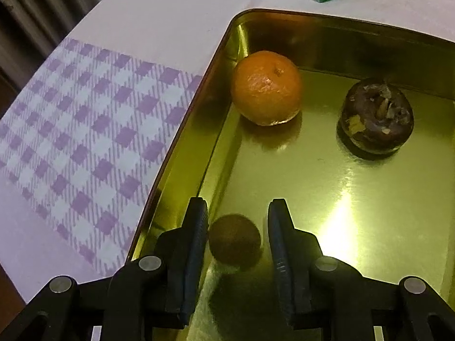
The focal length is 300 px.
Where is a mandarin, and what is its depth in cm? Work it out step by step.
Pixel: (266, 86)
Edges: (266, 51), (266, 126)
Size in pixels = 126 - 51 = 75 px
Real size ~ 4.1 cm
Depth = focal length * real size / size in pixels = 300 * 4.1 / 75 = 16.4 cm
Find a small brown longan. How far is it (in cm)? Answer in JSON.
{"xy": [235, 240], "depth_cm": 14.5}
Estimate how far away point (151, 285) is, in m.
0.070
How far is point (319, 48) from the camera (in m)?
0.167
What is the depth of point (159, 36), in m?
0.232
